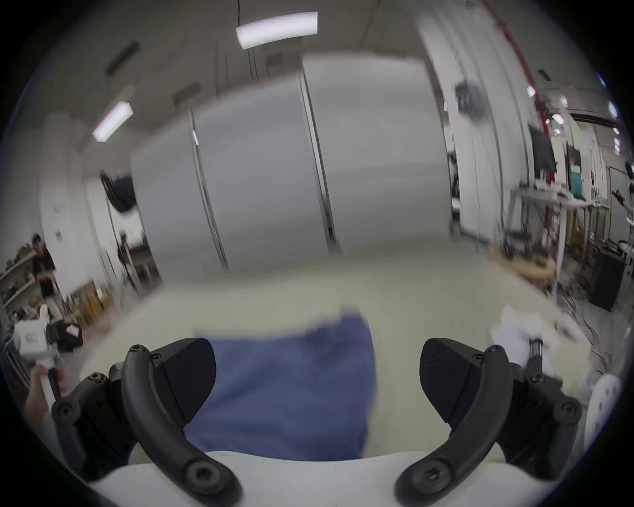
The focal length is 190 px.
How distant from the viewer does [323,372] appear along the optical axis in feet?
1.33

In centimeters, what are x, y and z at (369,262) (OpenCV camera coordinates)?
(27.3, 4.4, 93.9)

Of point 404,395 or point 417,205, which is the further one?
point 417,205

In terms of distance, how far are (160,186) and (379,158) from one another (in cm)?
206.3

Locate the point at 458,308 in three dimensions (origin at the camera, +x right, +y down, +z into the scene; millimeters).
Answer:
(464, 178, 484)

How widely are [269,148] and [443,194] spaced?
1.58 metres

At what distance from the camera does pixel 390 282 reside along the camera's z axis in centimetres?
72.4

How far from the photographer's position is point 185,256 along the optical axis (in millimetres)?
1601

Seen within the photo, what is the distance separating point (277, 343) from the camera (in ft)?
1.74

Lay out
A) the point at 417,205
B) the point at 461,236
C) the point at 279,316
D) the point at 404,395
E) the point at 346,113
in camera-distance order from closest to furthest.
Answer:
the point at 404,395
the point at 279,316
the point at 346,113
the point at 417,205
the point at 461,236

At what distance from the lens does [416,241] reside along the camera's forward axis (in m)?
1.09

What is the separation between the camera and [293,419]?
0.975ft

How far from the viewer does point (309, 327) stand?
0.58 m

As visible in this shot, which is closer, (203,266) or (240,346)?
(240,346)

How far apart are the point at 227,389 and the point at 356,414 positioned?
33.2 centimetres

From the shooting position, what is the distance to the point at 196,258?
1608 millimetres

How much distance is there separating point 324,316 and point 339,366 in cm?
22.1

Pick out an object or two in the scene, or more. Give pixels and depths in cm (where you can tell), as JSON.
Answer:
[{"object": "shirt", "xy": [288, 387], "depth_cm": 38.1}, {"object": "person", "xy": [45, 270]}]
